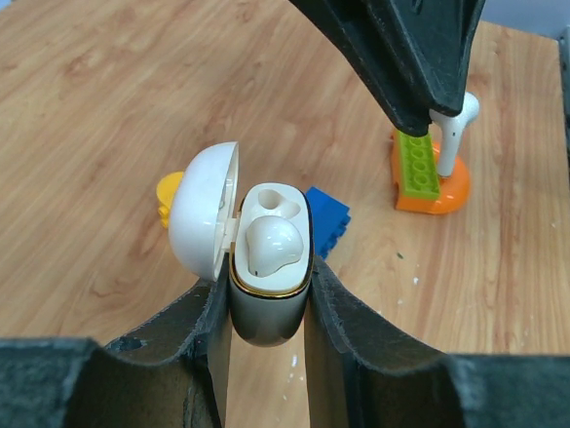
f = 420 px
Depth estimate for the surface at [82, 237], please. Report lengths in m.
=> The depth is 0.347 metres.
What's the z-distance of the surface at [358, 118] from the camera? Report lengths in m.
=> Its depth is about 0.472 metres.
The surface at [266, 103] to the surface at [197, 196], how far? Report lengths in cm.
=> approx 38.5 centimetres
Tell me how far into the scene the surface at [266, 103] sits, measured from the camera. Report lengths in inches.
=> 18.5 inches or so.
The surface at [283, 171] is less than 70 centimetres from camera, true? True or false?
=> True
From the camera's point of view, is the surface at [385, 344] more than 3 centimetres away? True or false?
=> True
